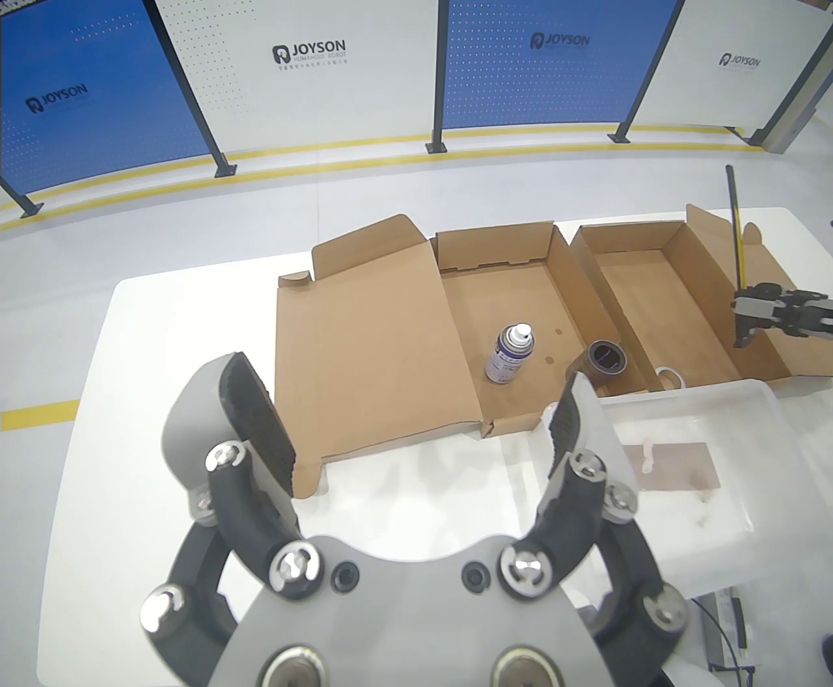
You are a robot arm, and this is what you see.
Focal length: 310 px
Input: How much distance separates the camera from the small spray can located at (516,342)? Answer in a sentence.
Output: The small spray can located at (516,342) has a depth from the camera of 366 mm.
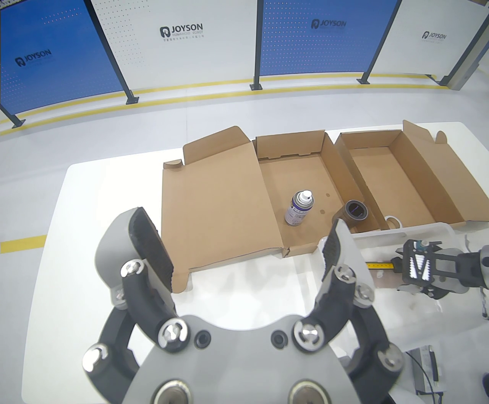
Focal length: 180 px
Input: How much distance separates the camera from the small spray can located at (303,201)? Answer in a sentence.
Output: The small spray can located at (303,201) has a depth from the camera of 366 mm.
